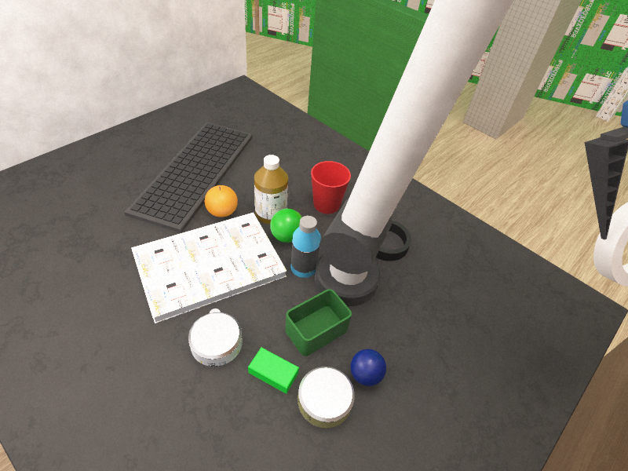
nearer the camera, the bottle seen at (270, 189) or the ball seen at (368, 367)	The ball
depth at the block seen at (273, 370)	68.9 centimetres
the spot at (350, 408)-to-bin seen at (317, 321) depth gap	12.8 centimetres
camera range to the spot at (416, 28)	166.9 centimetres
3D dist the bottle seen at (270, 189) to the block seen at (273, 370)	34.6 centimetres
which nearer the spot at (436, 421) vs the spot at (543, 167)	The spot at (436, 421)
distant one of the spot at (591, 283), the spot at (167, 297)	The spot at (591, 283)
